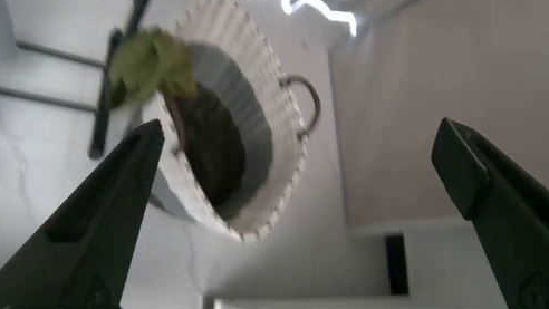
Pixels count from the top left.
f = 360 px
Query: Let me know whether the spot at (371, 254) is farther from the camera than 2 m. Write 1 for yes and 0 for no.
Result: 0
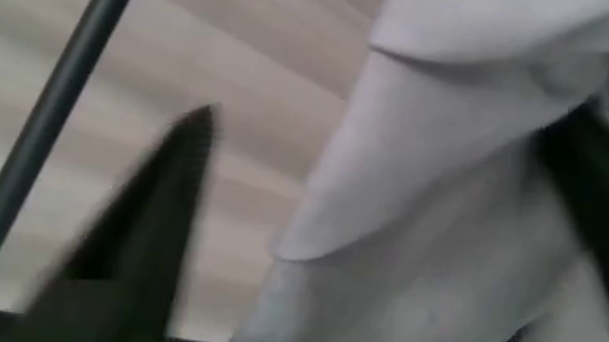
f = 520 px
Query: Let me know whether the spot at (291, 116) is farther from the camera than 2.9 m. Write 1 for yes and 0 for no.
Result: 0
